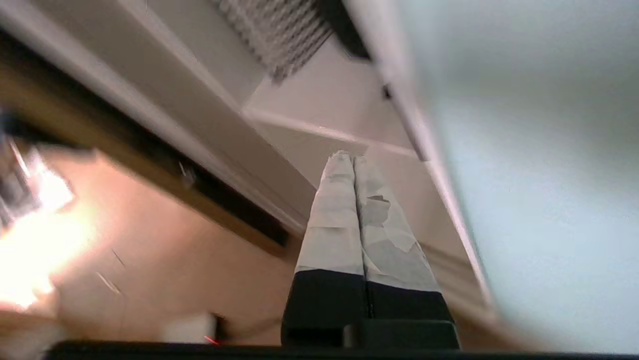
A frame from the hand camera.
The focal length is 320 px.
In this image, the depth of point x=308, y=84 is roughly 58.5 centimeters.
Between point x=268, y=97 and point x=470, y=183, the greater distance from the camera belongs to point x=268, y=97.
The camera sees point x=291, y=94 at a depth of 59.9 centimeters.
Point x=174, y=18 has a depth from the camera of 54.5 centimeters.
The depth of point x=57, y=295 exceeds that of point x=227, y=104 by 99.3 centimeters.
